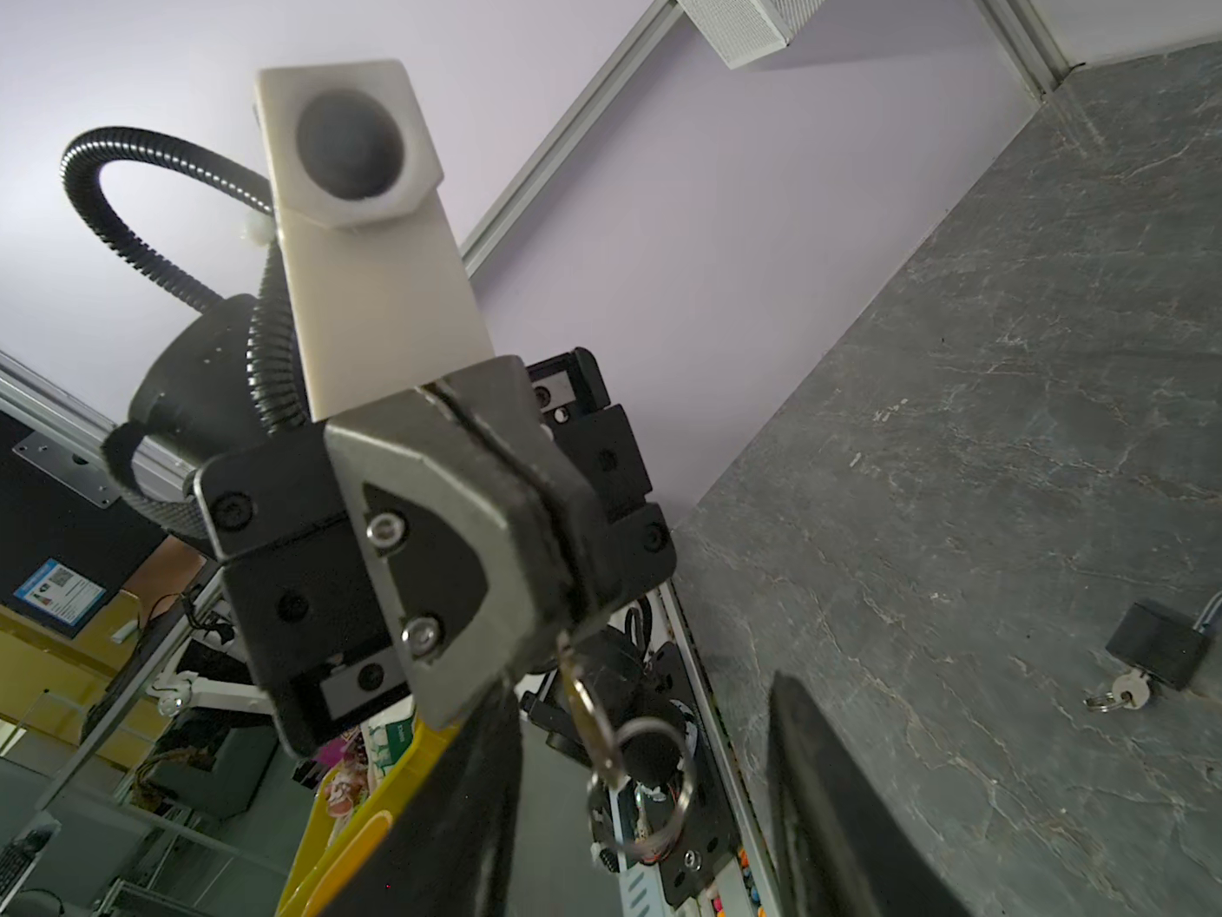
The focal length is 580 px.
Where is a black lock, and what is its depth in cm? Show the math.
Pixel: (1157, 640)
Opposite edges: (1143, 671), (1176, 611)
Size in the image = sqrt((1176 - 1143)^2 + (671 - 611)^2) = 68 px
True size: about 3.3 cm
Distance from the camera = focal length * true size / size in the image = 580 * 3.3 / 68 = 28.1 cm
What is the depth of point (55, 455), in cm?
70.8
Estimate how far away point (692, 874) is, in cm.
41.7
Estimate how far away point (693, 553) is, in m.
0.667
